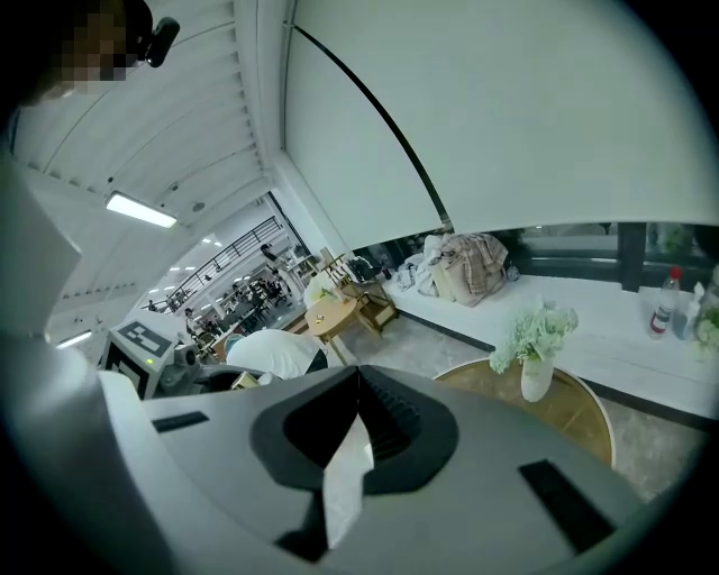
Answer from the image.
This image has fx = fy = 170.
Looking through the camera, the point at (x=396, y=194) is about 1029mm away.
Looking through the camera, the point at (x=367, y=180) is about 1159mm away.
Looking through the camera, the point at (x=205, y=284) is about 3450mm away.
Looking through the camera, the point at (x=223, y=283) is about 3582mm away.
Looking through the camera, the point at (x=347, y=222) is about 1964mm away.
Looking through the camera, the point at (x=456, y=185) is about 668mm away.
